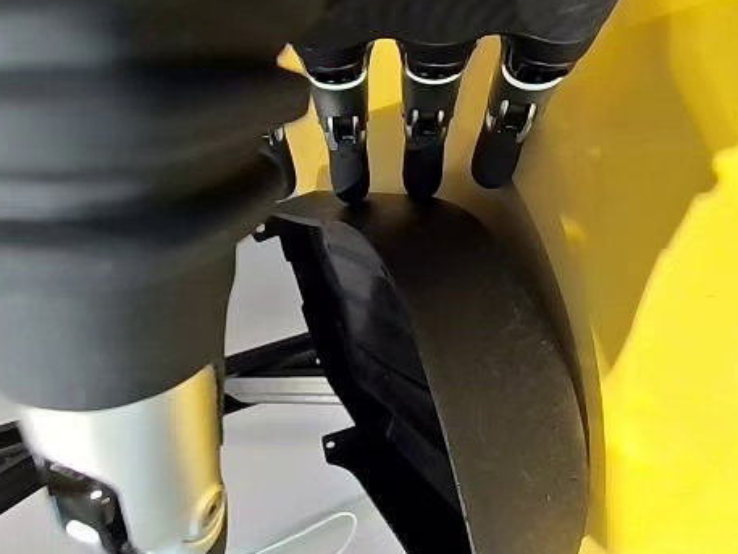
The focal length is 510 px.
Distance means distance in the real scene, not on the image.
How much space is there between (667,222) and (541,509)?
0.276 ft

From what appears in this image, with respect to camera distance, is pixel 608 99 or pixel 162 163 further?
pixel 608 99

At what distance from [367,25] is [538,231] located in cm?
9.0

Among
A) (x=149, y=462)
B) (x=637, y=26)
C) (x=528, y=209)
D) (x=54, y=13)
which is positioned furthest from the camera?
(x=528, y=209)

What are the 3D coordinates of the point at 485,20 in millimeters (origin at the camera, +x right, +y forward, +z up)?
(19, 80, 41)

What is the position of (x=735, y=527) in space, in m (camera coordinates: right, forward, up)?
(0.084, 0.112, -0.057)

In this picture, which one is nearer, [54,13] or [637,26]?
[54,13]

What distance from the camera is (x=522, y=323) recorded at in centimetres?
13.8

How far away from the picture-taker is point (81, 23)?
0.04 metres

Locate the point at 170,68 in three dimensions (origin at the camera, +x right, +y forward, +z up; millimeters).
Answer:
(-18, 46, 18)

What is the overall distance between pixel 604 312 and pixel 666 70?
61 mm

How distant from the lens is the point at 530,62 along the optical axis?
10.1 centimetres

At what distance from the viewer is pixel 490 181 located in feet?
0.53

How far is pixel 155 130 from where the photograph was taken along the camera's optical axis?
47 millimetres

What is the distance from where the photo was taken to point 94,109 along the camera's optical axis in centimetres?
4.4

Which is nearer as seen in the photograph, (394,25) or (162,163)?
(162,163)

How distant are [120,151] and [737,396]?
0.12 metres

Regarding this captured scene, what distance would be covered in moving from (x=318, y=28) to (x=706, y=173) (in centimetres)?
7.7

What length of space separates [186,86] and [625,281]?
11.0cm

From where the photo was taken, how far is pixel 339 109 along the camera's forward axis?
0.462 feet

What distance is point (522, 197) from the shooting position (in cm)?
15.3

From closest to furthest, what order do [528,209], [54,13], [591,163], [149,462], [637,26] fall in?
[54,13], [149,462], [637,26], [591,163], [528,209]

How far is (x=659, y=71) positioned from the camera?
0.318 feet
